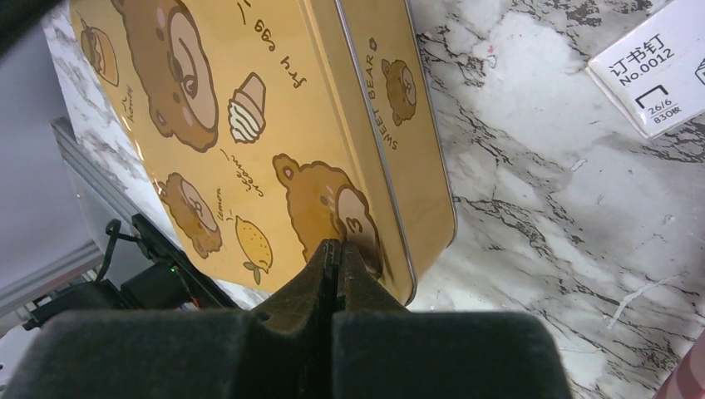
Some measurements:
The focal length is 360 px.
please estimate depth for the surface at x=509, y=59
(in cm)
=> 13.7 centimetres.
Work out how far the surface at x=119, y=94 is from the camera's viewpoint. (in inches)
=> 8.4 inches.
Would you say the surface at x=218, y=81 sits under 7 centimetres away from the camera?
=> No.
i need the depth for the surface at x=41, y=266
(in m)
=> 0.650 metres.
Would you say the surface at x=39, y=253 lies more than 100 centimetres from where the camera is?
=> No.
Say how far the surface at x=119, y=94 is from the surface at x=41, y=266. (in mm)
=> 639 millimetres.
